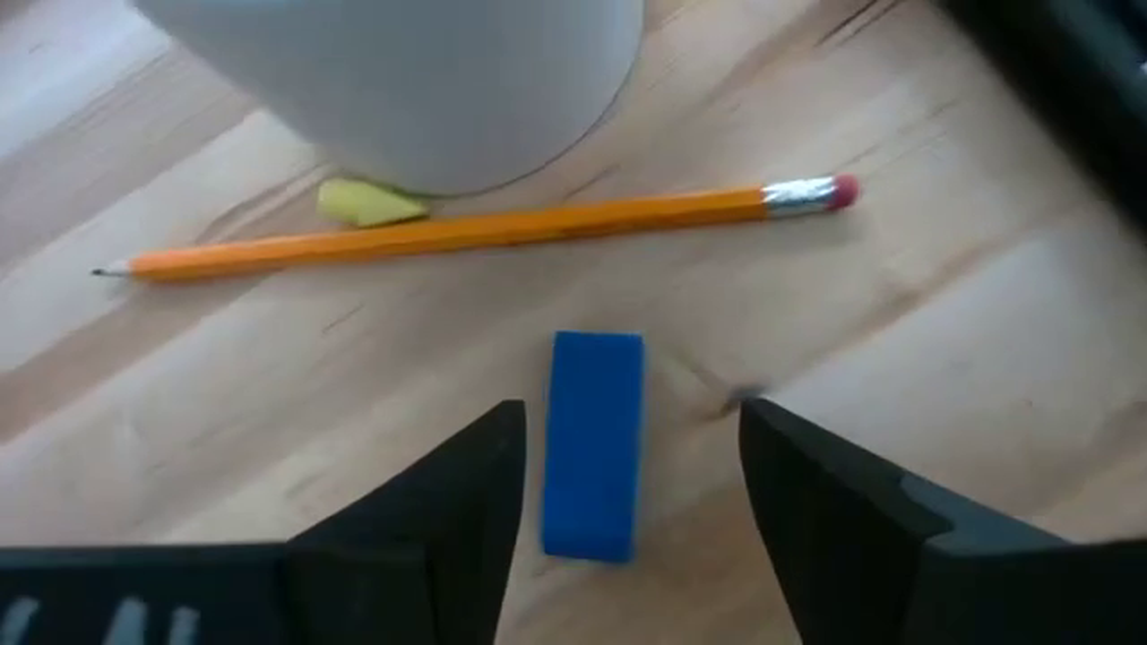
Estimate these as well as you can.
To back away from the white plant pot @ [396, 72], should the gripper move toward the left or right side of the image? Answer: Right
If only the right half of the picture were kept, would the part of the white plant pot @ [396, 72] be cropped out? Answer: Yes
